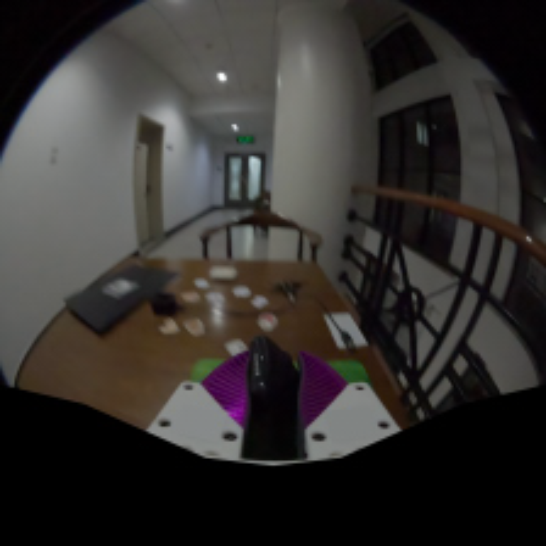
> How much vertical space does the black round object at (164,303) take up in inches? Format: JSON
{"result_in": 1.3}
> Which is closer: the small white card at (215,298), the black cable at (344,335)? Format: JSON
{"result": "black cable"}
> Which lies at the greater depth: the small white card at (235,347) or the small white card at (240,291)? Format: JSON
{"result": "small white card at (240,291)"}
